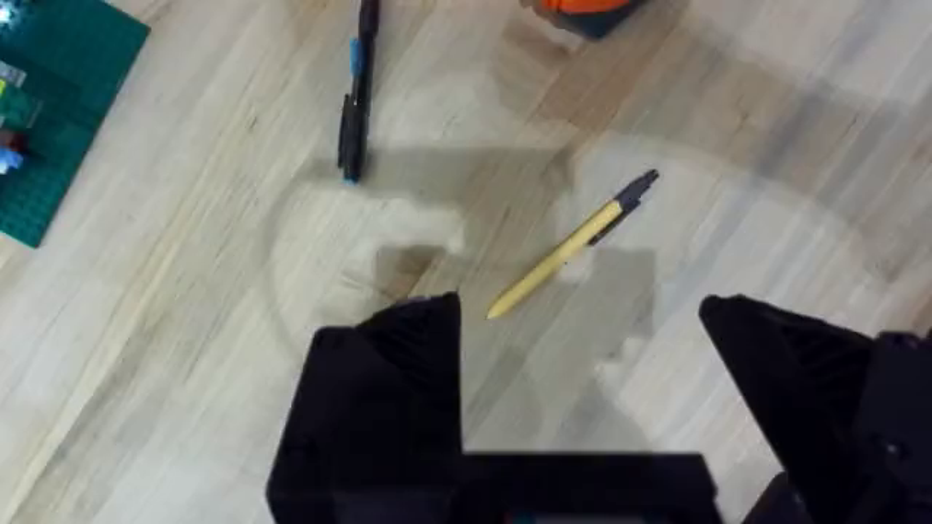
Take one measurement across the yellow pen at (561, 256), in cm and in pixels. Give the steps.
Physical size ~ 14.9 cm
Endpoints: (490, 319), (658, 173)
Size in pixels = sqrt((658 - 490)**2 + (319 - 173)**2) = 223 px
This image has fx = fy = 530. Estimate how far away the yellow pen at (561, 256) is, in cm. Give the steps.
Distance from the camera = focal length * physical size / size in pixels = 530 * 14.9 / 223 = 35.4 cm
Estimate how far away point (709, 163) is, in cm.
35.8
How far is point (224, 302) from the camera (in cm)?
35.3
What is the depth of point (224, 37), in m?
0.339
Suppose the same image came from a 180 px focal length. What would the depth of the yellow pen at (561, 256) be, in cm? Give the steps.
Distance from the camera = focal length * physical size / size in pixels = 180 * 14.9 / 223 = 12.0 cm
